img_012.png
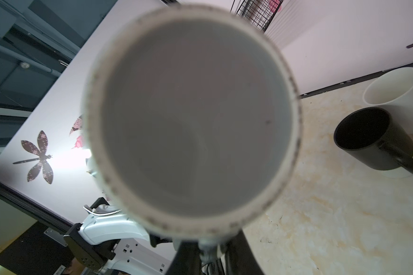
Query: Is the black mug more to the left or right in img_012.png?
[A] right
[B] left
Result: A
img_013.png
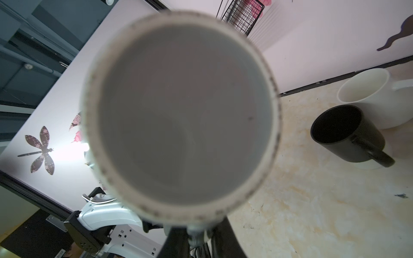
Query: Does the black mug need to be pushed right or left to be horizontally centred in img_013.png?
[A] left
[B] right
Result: A
